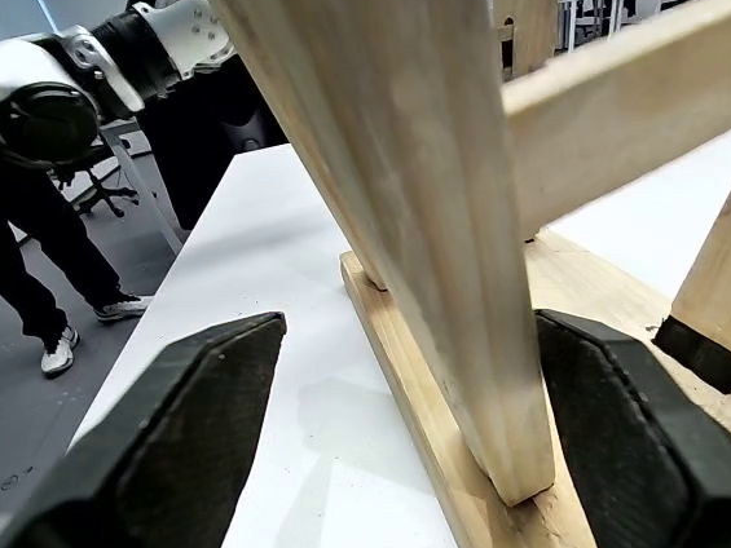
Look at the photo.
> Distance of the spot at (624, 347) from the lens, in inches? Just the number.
2.6
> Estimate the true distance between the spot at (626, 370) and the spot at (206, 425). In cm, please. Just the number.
6.9
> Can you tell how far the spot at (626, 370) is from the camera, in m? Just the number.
0.060
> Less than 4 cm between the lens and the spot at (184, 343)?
Nope.
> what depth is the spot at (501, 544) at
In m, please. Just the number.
0.105
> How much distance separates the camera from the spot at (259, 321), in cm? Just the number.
9.3
